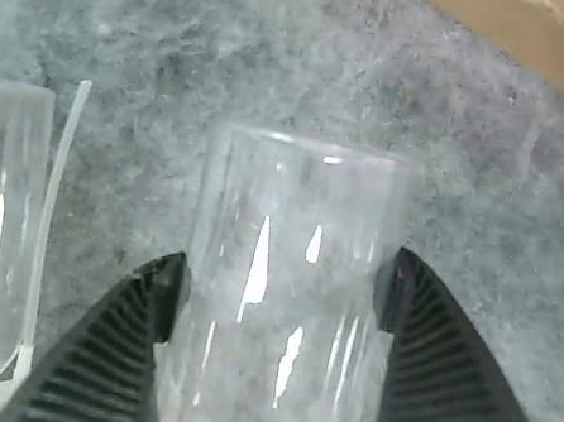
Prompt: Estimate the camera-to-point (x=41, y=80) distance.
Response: 0.199m

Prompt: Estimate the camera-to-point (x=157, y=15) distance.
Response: 0.196m

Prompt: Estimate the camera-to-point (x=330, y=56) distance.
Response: 0.193m

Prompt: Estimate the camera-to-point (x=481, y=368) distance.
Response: 0.096m

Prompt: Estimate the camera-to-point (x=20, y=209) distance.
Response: 0.201m

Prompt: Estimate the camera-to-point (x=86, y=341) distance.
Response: 0.100m

